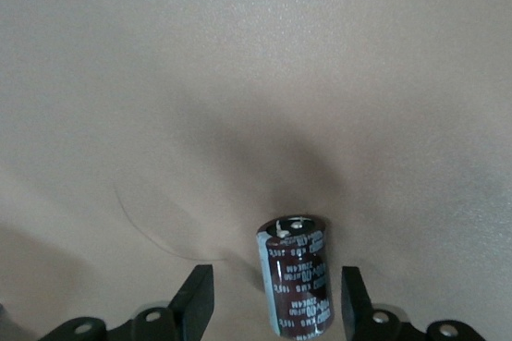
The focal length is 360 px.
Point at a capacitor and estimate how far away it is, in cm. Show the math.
Location: (292, 252)
Edges: (289, 215), (300, 340)
Size in the image = √((300 − 289)² + (340 − 215)²) = 125 px
Real size ≈ 5.3 cm
Distance from the camera = focal length × real size ÷ size in the image = 360 × 5.3 ÷ 125 = 15.3 cm
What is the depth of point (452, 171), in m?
0.160
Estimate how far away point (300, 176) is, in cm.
16.5
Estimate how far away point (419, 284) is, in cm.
17.3
